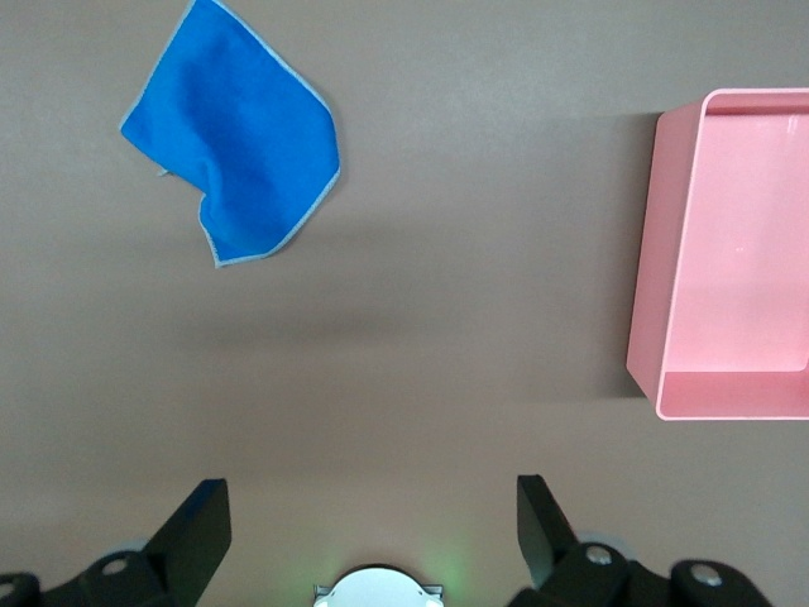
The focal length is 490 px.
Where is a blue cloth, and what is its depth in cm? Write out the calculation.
Position in the image: (223, 114)
Opposite edges: (153, 70), (307, 218)
Apparent size = √((307 - 153)² + (218 - 70)²) = 214 px
Actual size ≈ 21.8 cm
Depth = focal length · actual size / apparent size = 490 · 21.8 / 214 = 49.9 cm
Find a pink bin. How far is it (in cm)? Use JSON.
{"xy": [721, 319], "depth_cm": 58.0}
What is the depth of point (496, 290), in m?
0.577
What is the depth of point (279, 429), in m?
0.635
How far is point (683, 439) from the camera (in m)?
0.630
